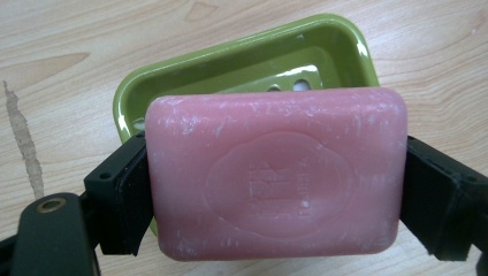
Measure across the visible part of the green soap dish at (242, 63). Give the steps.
Physical size ≈ 12.3 cm
Opposite edges: (113, 102), (366, 46)
Size in the image = √((366 − 113)² + (102 − 46)²) = 259 px
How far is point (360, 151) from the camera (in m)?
0.072
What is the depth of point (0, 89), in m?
0.151
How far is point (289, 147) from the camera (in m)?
0.071
